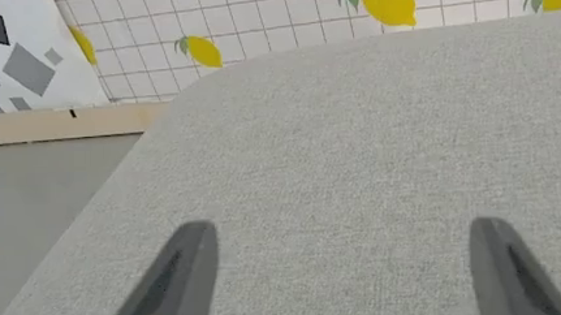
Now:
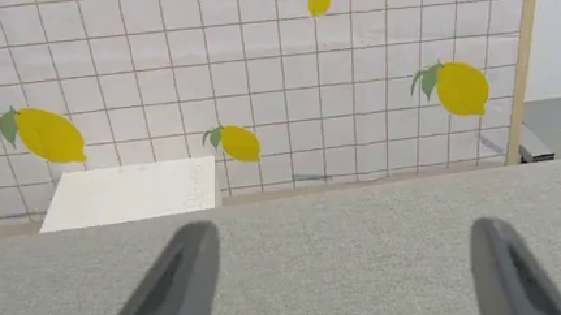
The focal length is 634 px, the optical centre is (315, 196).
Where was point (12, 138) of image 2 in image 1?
[355, 2]
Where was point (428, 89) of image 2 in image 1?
out of view
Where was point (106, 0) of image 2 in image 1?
out of view
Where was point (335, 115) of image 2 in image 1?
out of view
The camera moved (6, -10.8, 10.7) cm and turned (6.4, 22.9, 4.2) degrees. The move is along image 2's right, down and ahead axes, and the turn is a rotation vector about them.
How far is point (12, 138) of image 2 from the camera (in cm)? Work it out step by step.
Match in image 1: (355, 2)
Lens distortion: small
Corrected for the turn = (355, 2) rotated by (-6.4, -22.9, -4.2) degrees = (83, 76)
Parallax in x = 83 − 12 = 71 px
Pixels from centre = 83 − 315 = -232 px
Depth = (focal length × move right − pixels from centre × move ahead) ÷ parallax = (634 × 6 − (-232) × 10.7) ÷ 71 = (3804 − (-2482.4)) ÷ 71 = 6286.4 ÷ 71 = 88.5 cm
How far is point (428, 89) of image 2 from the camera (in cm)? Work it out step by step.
Match in image 1: out of view, so can't triangulate
Depth by eye ≈ 94.8 cm
